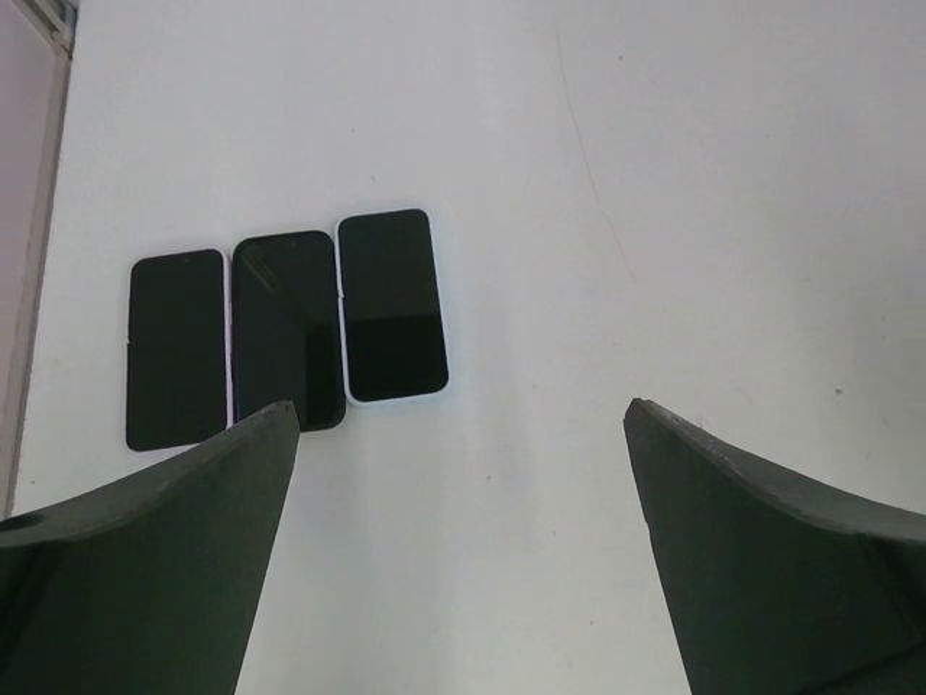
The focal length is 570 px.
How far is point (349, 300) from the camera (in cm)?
41.3
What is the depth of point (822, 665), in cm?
7.2
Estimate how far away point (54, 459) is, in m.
0.383
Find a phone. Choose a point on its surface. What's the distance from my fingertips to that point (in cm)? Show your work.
Where the fingertips would meet: at (460, 419), depth ≈ 14.9 cm
Phone: at (391, 297), depth ≈ 41.3 cm
Ahead = object depth − fingertip depth = 41.3 − 14.9 = 26.4 cm
Right of the fingertips ≈ -5.4 cm
Down from the fingertips ≈ -5.8 cm
Total distance = √(ahead² + right² + down²) = √(26.4² + (-5.4)² + (-5.8)²) = 27.6 cm
